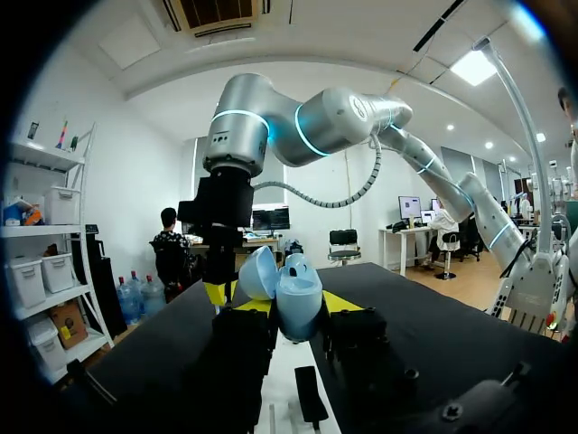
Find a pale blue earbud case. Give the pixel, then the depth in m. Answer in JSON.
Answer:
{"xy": [298, 303], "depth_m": 0.088}

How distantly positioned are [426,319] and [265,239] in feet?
7.197

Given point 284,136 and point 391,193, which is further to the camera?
point 391,193

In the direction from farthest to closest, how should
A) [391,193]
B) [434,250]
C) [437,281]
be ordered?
[391,193] > [434,250] > [437,281]

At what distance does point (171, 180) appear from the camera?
2.499 meters

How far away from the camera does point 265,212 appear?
2.673 m

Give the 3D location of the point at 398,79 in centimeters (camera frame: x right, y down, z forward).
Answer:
(111.7, -157.1, 145.3)

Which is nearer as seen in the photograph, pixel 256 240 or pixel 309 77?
pixel 309 77

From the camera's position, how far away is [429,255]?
2651 millimetres

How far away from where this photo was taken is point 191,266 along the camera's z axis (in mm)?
1955

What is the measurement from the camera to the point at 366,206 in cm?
280.9

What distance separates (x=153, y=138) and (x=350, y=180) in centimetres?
313.9

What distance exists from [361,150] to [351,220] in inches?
49.03

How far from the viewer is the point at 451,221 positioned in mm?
1813

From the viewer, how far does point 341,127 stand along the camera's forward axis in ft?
0.751

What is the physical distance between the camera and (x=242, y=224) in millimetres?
251

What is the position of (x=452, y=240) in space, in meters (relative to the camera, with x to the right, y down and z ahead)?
(1.978, 0.259, 1.830)

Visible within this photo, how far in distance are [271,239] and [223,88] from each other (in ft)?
6.335
